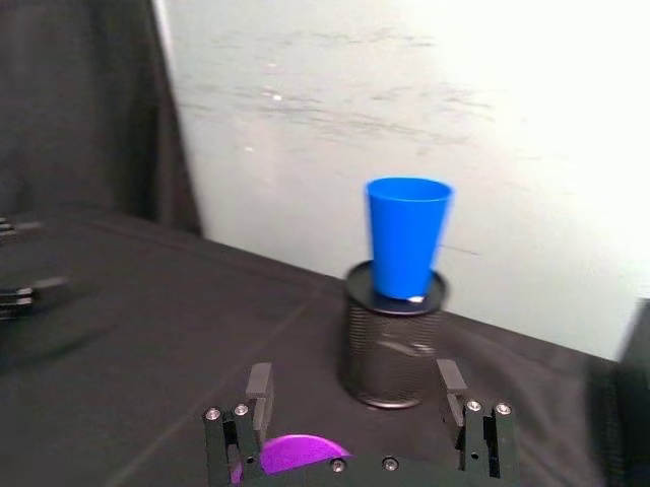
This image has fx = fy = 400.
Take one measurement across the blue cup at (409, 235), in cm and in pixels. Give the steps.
True size ≈ 9.4 cm
Edges: (409, 178), (409, 297)
Size in pixels = 297 − 178 = 119 px
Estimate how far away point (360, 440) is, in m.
0.301
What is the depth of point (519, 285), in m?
0.668
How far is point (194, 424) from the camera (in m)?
0.313
